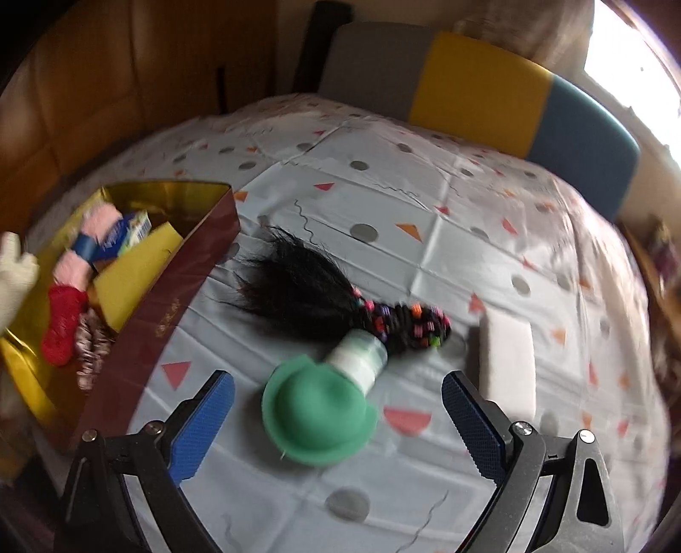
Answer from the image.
Give me the depth of point column 275, row 386.
Answer:
Its depth is about 15.7 cm.
Quick one: point column 236, row 356 or point column 313, row 158, which is farther out from the camera?
Answer:
Point column 313, row 158 is the farther one.
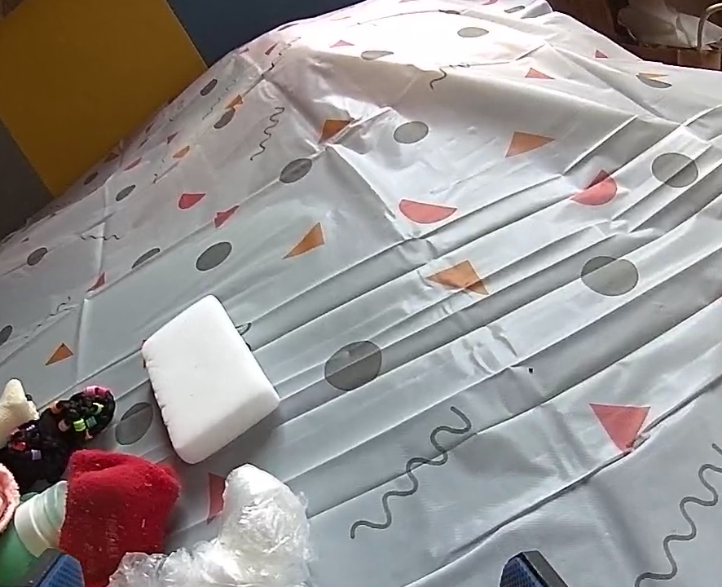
Give me the depth of point column 194, row 284.
Answer:
Its depth is about 34.9 cm.
Quick one: point column 368, row 357 or point column 163, row 509, which is farther out from the camera?
Answer:
Point column 368, row 357 is the farther one.
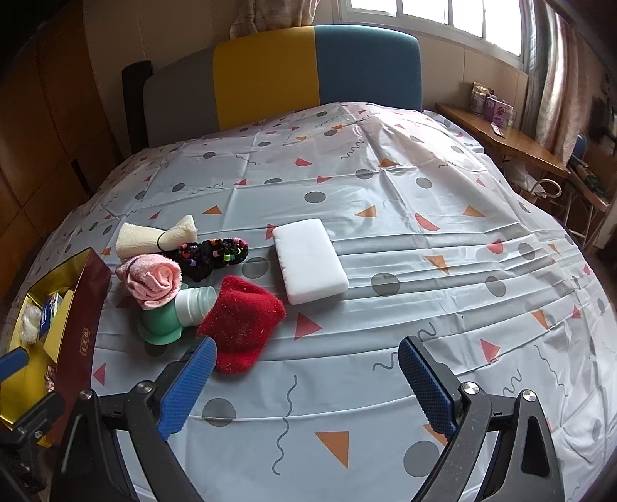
Give me the depth of point column 193, row 238.
Answer:
Its depth is about 24.7 cm.
Quick one: point column 180, row 116 or point column 469, row 346, which is farther out from the camera?
Answer:
Point column 180, row 116 is the farther one.
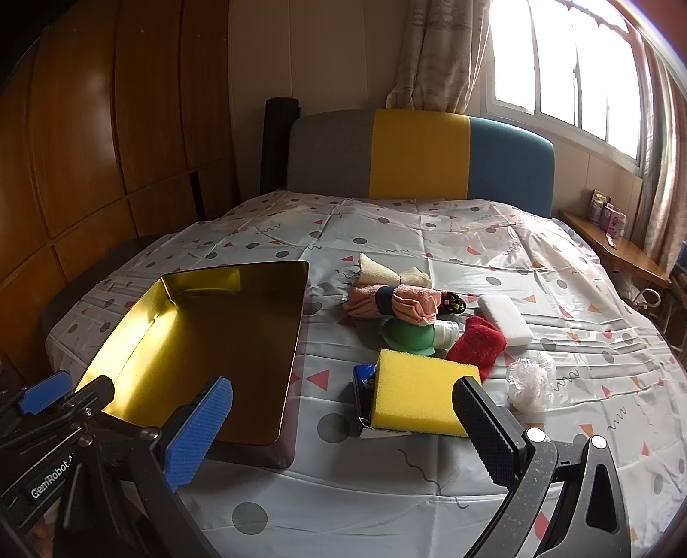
Give me the depth of point column 324, row 317.
Answer:
Its depth is about 35.4 cm.
Quick one: point column 204, row 98 or point column 353, row 321, which is farther out from the camera?
Answer:
Point column 204, row 98 is the farther one.
